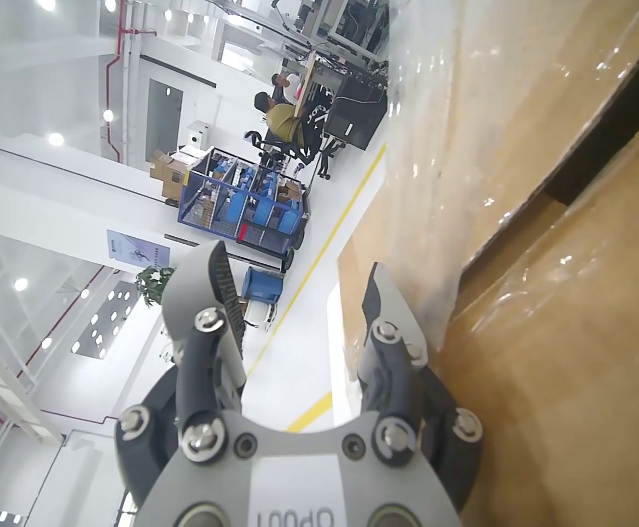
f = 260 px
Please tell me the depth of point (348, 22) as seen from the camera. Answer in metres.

About 2.934 m.

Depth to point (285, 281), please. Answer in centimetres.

About 390.7 cm.

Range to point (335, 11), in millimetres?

About 2442 mm.

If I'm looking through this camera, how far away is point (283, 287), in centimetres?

About 387.9 cm.

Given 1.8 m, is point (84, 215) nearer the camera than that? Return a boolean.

False

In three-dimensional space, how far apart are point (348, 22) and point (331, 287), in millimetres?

About 3114 mm.

